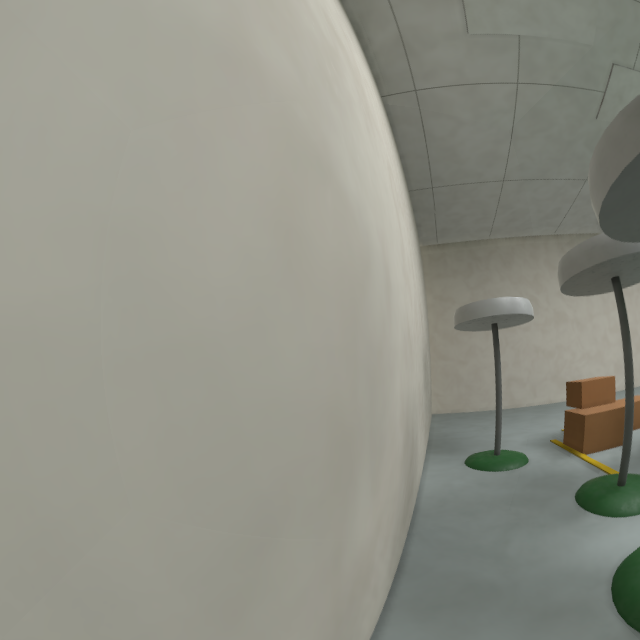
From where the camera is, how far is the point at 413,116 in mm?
2712

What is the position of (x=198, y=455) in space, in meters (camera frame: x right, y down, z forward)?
(-0.058, 0.065, 0.114)

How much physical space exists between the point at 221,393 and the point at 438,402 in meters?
6.139

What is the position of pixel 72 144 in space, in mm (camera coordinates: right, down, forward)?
(-93, -66, 60)

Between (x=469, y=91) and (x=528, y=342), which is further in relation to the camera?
(x=528, y=342)

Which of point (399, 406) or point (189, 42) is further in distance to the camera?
point (399, 406)

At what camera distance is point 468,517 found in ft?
3.514

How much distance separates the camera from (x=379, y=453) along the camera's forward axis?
466 millimetres

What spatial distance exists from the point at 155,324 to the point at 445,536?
1.469 meters

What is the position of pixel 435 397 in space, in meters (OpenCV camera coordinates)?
(2.473, 1.659, 5.481)

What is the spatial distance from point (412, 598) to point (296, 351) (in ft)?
3.359

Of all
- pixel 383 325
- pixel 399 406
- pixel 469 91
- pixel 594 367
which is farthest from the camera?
pixel 594 367

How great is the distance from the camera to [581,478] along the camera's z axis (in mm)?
1036

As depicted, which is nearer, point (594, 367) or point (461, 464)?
point (461, 464)

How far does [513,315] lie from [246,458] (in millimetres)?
2295

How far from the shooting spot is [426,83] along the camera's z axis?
2.185 meters

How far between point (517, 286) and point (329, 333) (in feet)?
21.677

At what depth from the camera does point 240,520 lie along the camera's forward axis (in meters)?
0.130

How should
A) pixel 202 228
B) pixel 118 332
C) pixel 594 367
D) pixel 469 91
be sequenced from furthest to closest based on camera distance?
1. pixel 594 367
2. pixel 469 91
3. pixel 202 228
4. pixel 118 332

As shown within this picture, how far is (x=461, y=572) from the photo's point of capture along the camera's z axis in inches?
25.40

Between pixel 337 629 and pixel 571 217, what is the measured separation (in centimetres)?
718.2

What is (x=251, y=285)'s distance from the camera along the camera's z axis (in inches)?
6.63

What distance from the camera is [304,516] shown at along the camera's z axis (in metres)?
0.197
